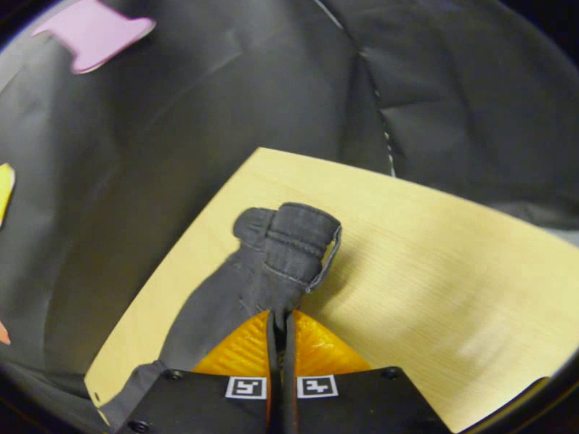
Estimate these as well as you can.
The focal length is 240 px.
Query: Estimate, in the real 3D scene, the distance from the point at [134, 207] to the point at [272, 375]. [mm] Leave out the unit.
Result: 424
Query: Need the farther of the point at [410, 359] and the point at [405, 173] from the camera.
Result: point at [405, 173]
Query: Estimate the true distance between the point at [401, 288] and the point at [134, 283]. [mm] Leave out the unit.
Result: 509
Query: Is the point at [134, 207] in excess of 200 millimetres from the lens? Reply YES or NO.
Result: YES.
Query: Say how far the point at [410, 359] is from the point at [405, 173]. [mm] Leave out the unit.
Result: 798
